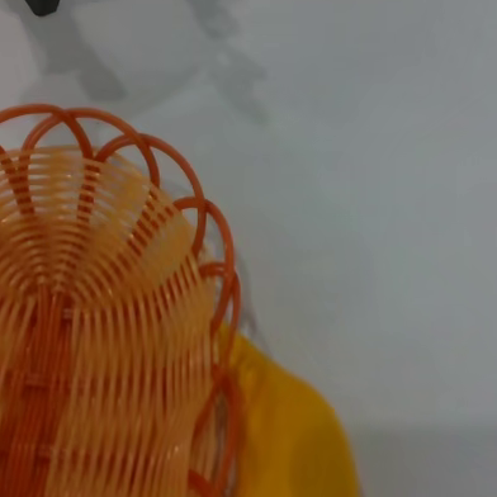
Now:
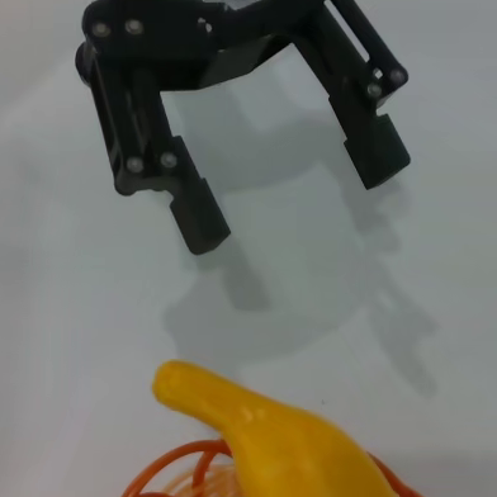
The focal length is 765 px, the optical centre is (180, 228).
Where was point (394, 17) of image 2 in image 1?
out of view
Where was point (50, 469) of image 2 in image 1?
out of view
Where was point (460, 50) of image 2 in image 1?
out of view
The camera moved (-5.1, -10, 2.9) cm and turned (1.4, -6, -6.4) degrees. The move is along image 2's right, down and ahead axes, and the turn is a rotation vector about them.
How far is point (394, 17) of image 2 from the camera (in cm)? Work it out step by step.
Same point in image 1: out of view, so can't triangulate
Estimated depth ≈ 40.7 cm
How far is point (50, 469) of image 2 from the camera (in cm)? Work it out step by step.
Same point in image 1: out of view, so can't triangulate
Estimated depth ≈ 27.8 cm
